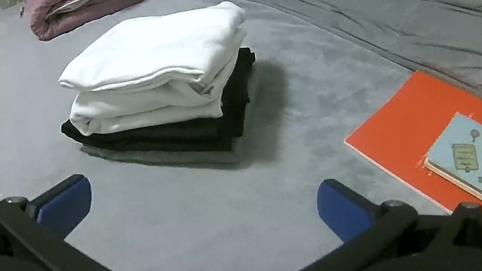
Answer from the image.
Along the camera's viewing axis, the small blue book is 257 mm out.
The width across the white garment near (155, 70) works out to 179 mm.
The real-world distance between the orange folder near (396, 139) and the white garment near (155, 70) is approximately 250 mm.
